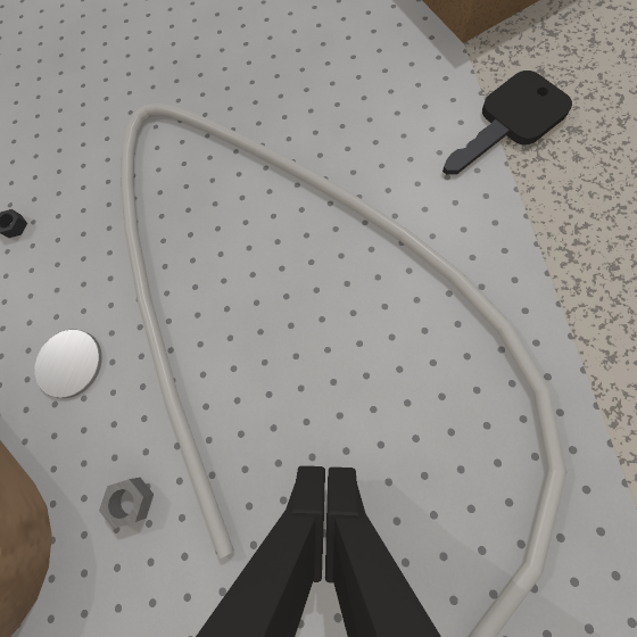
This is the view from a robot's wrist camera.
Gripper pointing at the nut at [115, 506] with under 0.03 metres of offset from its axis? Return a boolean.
false
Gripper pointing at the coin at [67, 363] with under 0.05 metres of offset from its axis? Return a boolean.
false
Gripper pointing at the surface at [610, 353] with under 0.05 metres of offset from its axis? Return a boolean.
false
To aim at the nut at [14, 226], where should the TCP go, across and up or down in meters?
left: 0.127 metres, then up: 0.080 metres
